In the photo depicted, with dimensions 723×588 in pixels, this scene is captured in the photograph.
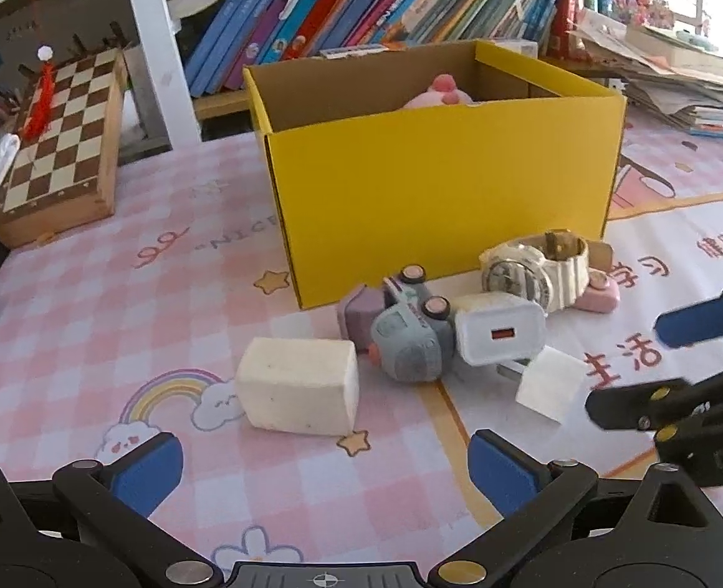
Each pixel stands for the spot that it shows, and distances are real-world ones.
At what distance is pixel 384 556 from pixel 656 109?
0.714 m

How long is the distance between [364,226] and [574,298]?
0.129m

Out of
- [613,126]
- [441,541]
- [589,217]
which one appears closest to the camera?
[441,541]

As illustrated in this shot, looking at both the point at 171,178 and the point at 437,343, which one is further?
the point at 171,178

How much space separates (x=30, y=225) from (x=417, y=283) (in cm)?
41.4

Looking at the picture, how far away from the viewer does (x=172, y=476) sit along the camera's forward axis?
11.7cm

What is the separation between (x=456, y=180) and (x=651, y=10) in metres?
0.776

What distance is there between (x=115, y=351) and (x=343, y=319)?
0.526ft

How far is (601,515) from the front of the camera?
0.080 meters

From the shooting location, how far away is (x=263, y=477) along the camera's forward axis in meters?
0.204

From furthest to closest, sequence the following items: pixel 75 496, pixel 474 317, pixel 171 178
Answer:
pixel 171 178
pixel 474 317
pixel 75 496

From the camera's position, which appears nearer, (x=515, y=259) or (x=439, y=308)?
(x=439, y=308)

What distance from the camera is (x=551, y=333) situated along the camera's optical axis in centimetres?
26.3

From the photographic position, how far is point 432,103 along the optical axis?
39.6 centimetres

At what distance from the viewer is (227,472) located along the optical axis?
20.7 cm

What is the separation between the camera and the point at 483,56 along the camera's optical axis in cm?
41.0

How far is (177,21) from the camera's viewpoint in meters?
0.522

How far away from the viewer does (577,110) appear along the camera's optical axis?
25.4cm

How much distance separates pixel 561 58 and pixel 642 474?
2.431 feet

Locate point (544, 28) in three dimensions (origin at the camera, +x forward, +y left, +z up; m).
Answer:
(0.660, -0.318, 0.455)

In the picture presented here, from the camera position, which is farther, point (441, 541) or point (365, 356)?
point (365, 356)

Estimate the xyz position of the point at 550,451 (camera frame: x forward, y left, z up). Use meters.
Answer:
(0.203, -0.093, -0.074)

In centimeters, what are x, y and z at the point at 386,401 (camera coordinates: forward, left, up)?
(23.6, -1.3, -5.5)
